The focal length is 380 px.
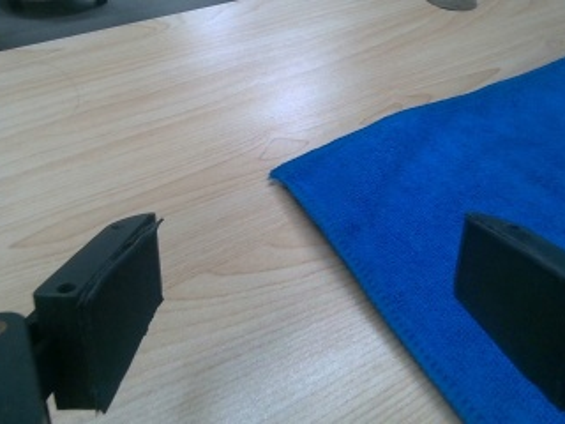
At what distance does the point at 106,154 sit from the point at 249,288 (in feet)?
0.37

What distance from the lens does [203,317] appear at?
151mm

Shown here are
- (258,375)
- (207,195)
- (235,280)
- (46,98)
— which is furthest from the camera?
(46,98)

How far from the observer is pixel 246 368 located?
14.0cm

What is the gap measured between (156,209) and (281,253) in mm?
65

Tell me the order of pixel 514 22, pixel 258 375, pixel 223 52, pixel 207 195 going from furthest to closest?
pixel 514 22 > pixel 223 52 > pixel 207 195 > pixel 258 375

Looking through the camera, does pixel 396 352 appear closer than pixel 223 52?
Yes

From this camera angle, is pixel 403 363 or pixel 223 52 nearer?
pixel 403 363

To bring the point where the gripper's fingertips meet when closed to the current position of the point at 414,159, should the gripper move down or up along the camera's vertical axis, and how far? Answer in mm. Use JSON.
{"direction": "up", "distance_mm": 35}

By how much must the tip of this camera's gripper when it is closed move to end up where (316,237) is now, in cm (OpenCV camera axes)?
(1.1, 0.4, 6.6)

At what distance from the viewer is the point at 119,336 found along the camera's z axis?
7.2 centimetres

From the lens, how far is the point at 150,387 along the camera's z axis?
13.3 cm

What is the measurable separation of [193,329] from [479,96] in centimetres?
22.6

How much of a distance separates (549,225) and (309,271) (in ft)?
0.40

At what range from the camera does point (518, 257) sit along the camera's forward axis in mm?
79

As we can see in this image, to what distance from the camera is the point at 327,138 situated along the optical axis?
0.22 meters

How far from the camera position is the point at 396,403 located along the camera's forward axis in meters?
0.14

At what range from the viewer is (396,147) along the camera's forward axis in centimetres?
20.8

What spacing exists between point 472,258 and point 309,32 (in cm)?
26.2

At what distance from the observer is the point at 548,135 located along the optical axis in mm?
234

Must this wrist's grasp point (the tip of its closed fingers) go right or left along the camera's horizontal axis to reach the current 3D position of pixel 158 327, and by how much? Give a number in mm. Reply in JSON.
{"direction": "left", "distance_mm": 54}

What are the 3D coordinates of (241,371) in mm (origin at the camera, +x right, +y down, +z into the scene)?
(-15, 58, 139)

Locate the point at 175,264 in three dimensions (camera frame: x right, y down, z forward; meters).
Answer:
(-0.047, 0.023, 0.165)

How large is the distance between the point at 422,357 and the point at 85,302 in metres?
0.13

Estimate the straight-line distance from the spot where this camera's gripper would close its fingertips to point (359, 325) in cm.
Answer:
6.1

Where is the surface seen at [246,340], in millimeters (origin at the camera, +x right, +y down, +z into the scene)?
(-14, 49, 147)

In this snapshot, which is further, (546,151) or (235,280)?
(546,151)
